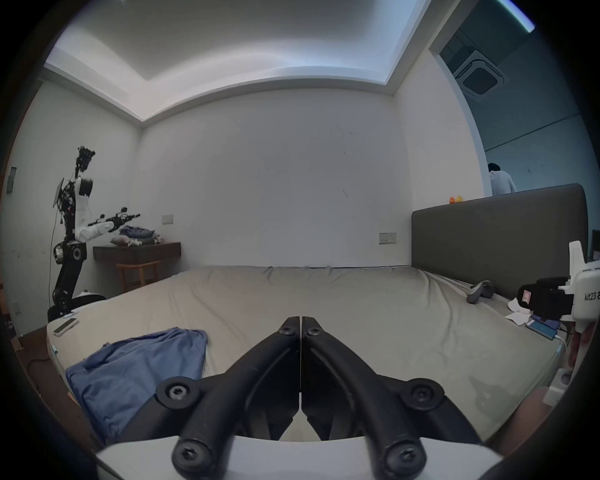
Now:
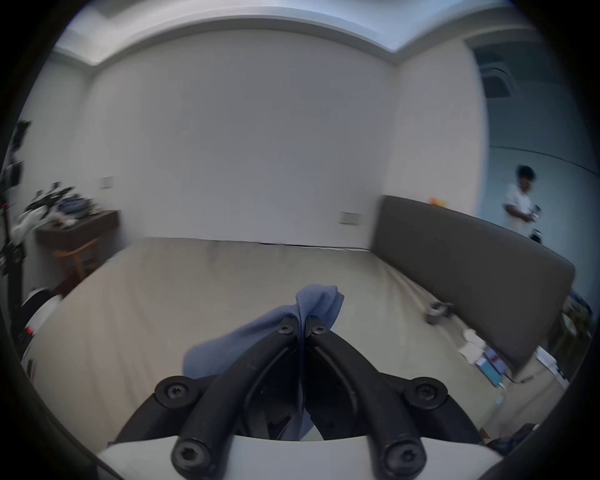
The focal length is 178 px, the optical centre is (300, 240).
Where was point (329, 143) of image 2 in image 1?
[358, 176]
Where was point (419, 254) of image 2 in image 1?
[452, 251]
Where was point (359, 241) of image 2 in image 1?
[400, 259]
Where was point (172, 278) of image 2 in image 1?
[233, 287]
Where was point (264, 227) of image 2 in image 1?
[312, 253]
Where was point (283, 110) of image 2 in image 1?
[315, 154]
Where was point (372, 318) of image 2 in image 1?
[414, 303]
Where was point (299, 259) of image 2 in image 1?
[345, 275]
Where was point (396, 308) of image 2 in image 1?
[436, 296]
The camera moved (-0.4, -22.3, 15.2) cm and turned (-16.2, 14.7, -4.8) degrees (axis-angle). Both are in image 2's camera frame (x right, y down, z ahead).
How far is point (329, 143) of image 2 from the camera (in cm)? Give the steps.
Match in image 1: (358, 176)
Lens distortion: too large to triangulate
Depth ≈ 119.7 cm
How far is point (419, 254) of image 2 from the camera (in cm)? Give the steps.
Match in image 1: (452, 251)
Lens distortion: too large to triangulate
Depth ≈ 91.8 cm
